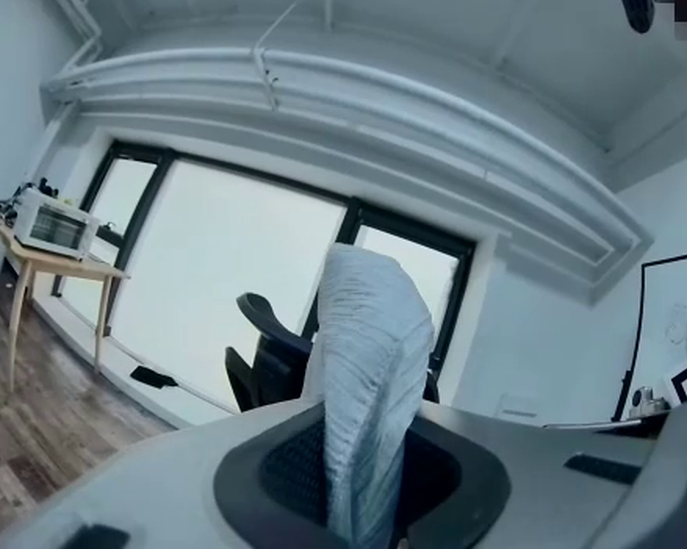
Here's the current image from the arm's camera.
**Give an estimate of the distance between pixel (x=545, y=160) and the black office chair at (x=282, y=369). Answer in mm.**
1354

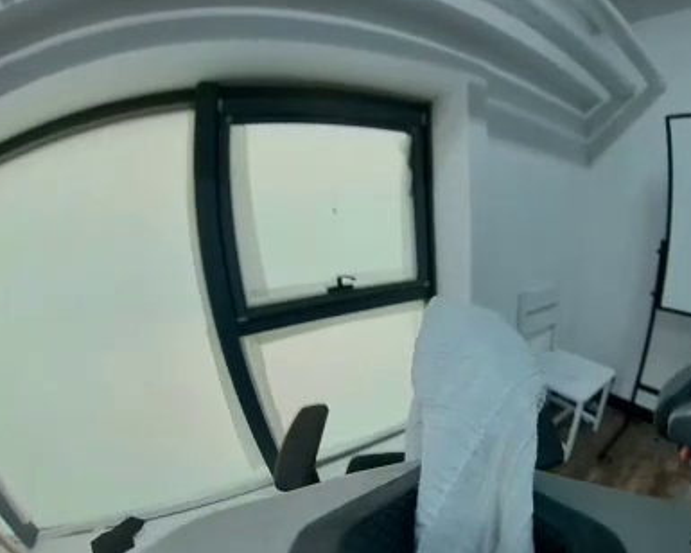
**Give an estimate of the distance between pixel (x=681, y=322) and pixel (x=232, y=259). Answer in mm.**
2067

